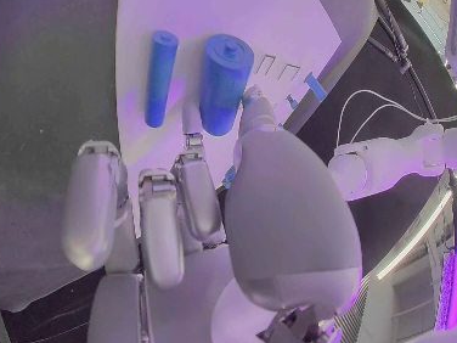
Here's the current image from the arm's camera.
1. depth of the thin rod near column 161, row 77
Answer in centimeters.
The thin rod near column 161, row 77 is at a depth of 8.1 cm.
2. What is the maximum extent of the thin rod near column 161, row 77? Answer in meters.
Measured end to end, the thin rod near column 161, row 77 is approximately 0.049 m.
